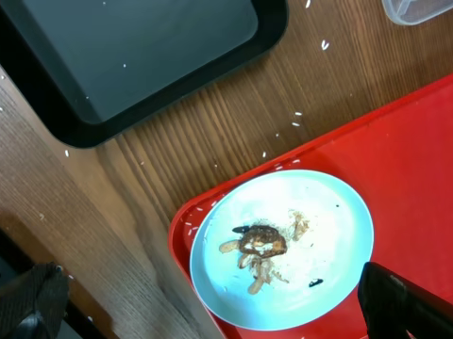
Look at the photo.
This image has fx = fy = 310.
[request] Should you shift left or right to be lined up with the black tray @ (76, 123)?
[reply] Left, as far as I can tell.
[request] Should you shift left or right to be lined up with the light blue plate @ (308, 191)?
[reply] Right, as far as I can tell.
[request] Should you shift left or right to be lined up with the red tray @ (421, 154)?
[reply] Right, as far as I can tell.
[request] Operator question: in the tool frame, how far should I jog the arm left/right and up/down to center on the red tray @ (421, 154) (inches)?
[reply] Go 8.2 inches right and 1.9 inches down.
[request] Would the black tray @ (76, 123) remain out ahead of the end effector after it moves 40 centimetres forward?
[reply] No
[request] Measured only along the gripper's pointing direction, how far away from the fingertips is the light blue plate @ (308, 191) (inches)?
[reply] 7.2 inches or so.
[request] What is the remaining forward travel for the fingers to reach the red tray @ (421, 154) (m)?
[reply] That'd be 0.210 metres.
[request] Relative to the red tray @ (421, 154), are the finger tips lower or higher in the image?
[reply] In the image, the finger tips appear lower than the red tray @ (421, 154).
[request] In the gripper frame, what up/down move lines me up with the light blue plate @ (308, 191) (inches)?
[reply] Shift 2.9 inches down.
